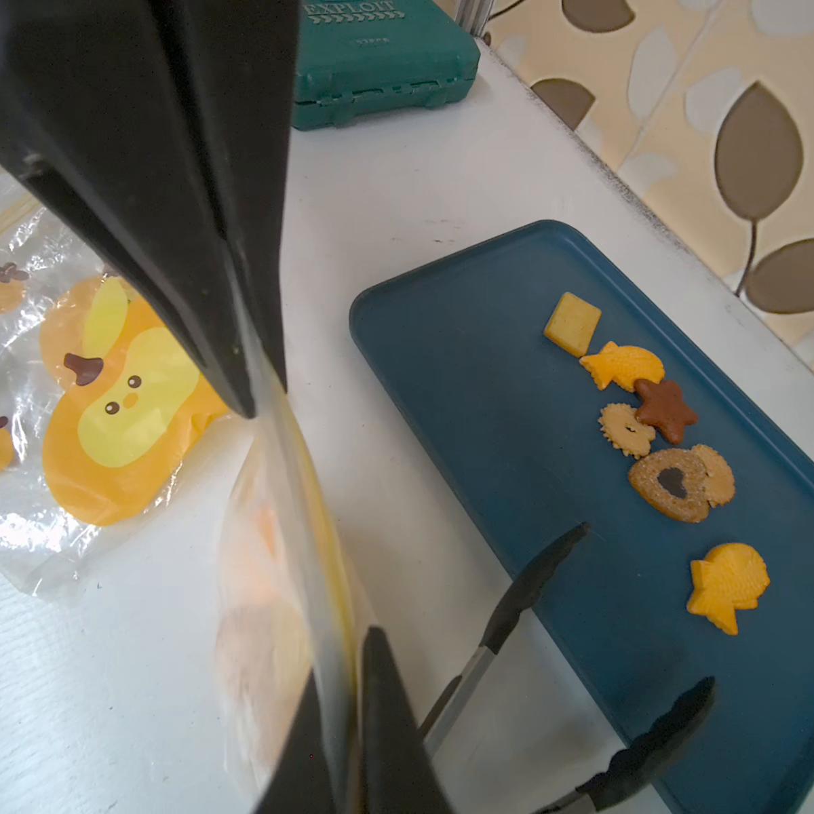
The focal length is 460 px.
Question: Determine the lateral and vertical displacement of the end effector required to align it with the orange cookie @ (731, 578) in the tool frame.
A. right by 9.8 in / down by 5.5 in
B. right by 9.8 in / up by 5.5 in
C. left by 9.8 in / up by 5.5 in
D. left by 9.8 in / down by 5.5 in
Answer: A

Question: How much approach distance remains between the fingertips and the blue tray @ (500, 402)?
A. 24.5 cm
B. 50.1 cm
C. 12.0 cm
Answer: A

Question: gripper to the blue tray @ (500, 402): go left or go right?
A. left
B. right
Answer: B

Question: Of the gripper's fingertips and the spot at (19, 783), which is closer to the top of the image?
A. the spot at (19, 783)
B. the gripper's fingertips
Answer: B

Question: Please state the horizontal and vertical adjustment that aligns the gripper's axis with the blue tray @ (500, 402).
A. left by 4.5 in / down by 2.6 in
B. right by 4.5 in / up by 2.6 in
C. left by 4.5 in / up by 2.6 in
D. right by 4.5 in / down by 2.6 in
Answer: D

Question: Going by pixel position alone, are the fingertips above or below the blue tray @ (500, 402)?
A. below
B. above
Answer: A

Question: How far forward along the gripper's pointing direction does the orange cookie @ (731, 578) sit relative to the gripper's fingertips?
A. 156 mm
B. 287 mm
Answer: A

